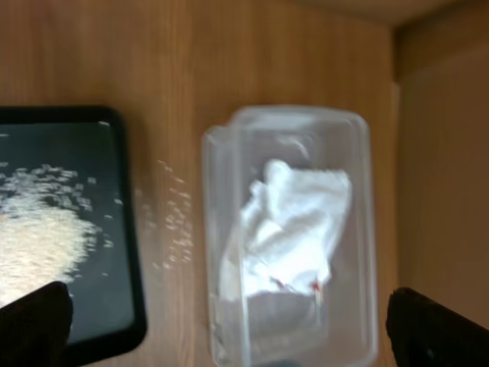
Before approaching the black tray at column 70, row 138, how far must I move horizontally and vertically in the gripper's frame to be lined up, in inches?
left: 7.2, down: 1.8

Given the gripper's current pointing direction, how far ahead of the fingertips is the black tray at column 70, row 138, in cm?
29.1

